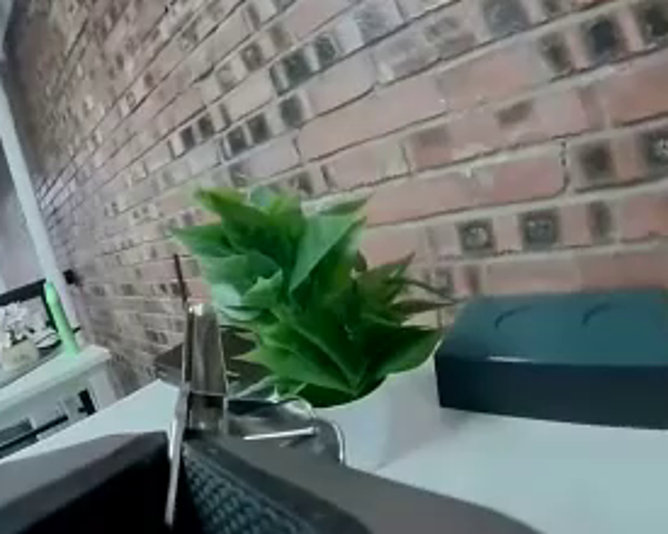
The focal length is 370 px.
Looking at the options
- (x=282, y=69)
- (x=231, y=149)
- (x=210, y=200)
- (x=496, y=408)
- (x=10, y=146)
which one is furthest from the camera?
(x=10, y=146)

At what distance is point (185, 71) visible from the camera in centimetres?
66.5

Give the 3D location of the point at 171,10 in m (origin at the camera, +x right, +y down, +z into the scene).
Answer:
(-0.293, -0.545, 0.619)

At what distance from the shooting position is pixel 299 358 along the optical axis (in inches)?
11.78

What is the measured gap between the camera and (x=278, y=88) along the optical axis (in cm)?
57.6

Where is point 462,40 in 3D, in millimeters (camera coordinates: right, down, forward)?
(169, -260, 421)

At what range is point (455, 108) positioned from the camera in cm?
45.8

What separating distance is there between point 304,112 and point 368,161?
0.13 metres

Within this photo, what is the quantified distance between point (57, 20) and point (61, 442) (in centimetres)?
132.2

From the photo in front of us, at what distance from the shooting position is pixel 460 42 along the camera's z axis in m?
0.42

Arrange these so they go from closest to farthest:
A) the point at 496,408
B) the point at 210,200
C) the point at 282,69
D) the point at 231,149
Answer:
1. the point at 210,200
2. the point at 496,408
3. the point at 282,69
4. the point at 231,149

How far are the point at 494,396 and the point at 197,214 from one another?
68.0 cm

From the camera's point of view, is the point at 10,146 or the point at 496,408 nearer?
the point at 496,408

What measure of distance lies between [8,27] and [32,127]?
0.56 meters

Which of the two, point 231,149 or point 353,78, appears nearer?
point 353,78

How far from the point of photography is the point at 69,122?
103.6 centimetres

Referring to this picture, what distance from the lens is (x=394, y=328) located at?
0.32 metres

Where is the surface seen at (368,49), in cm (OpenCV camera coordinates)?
(6.3, -29.1, 48.2)

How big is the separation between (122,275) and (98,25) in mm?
857

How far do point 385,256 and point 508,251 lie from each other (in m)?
0.17

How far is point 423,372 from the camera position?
50.1 cm

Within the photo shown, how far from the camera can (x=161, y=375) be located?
599 mm

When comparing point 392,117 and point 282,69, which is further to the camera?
point 282,69
